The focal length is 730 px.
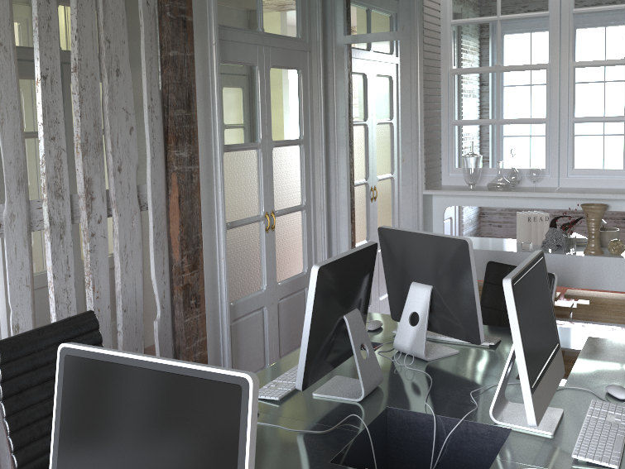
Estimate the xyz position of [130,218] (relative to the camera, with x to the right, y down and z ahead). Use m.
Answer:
(-0.79, -0.07, 3.18)

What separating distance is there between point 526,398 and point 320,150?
284 cm

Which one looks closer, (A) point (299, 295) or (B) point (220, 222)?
(B) point (220, 222)

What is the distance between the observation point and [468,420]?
2.29m

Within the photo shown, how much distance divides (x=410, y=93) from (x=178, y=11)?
1680 mm

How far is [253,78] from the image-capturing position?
13.2 feet

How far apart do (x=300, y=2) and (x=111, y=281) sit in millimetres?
2397

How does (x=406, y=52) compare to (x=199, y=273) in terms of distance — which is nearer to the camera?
(x=199, y=273)

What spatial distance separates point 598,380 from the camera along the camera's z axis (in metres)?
2.60

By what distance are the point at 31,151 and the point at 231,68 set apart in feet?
8.21

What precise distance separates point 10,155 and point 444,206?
2.84 metres

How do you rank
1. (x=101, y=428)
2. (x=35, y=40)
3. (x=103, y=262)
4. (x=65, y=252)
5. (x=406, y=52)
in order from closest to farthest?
1. (x=101, y=428)
2. (x=35, y=40)
3. (x=65, y=252)
4. (x=103, y=262)
5. (x=406, y=52)

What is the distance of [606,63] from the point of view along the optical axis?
4.25 meters

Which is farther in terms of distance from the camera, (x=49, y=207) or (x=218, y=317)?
(x=218, y=317)

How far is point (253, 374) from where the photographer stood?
1340 millimetres

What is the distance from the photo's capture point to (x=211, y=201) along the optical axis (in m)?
3.64

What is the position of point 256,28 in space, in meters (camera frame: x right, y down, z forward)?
(-0.31, -1.15, 4.03)

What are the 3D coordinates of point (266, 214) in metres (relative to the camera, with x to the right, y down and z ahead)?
(-0.27, -0.11, 4.19)

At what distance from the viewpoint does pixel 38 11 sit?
2666 millimetres

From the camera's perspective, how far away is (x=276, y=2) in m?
4.21

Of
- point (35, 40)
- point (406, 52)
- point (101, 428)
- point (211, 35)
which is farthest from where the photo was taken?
point (406, 52)

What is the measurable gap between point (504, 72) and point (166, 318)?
2.59m

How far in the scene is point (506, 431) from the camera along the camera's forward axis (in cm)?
224
